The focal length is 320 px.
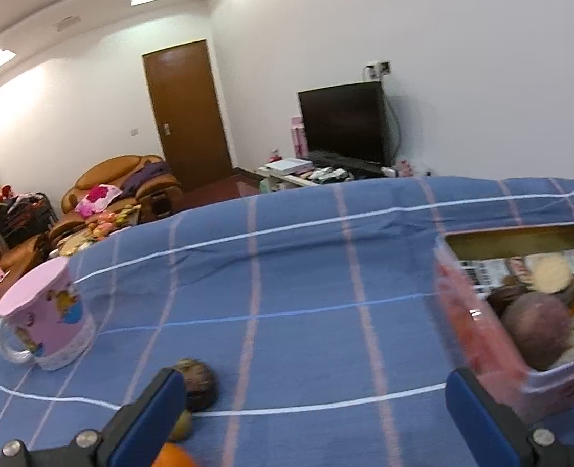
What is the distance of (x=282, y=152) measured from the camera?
2.906 m

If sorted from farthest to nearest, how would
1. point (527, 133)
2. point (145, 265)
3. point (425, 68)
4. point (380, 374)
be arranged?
point (425, 68)
point (527, 133)
point (145, 265)
point (380, 374)

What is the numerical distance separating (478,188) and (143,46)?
14.752 feet

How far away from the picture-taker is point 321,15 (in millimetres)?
1691

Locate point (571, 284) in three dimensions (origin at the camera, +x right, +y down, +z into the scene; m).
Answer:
(0.180, 0.024, 0.137)

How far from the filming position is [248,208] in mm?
321

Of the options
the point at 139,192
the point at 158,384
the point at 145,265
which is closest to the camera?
the point at 158,384

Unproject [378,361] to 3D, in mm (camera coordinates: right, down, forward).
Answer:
(58, 81, 183)

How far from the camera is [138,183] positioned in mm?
3100

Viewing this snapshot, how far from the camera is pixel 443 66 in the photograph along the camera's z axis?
43.76 inches

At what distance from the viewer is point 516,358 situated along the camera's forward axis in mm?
107

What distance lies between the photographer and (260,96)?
295.0 centimetres

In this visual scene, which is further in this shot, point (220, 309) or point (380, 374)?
point (220, 309)

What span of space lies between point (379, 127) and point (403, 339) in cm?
142.2

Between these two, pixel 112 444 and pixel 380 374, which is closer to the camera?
pixel 112 444

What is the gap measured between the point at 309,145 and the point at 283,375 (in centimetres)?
201.6

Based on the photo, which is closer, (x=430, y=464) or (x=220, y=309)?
(x=430, y=464)

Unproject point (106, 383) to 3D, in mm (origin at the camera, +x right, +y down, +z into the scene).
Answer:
(-151, 113, 202)

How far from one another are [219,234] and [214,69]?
436.5 centimetres

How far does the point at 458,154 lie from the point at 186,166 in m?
3.634

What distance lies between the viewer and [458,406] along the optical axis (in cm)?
8.2

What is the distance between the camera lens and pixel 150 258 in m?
0.321

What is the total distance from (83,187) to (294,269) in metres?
3.785
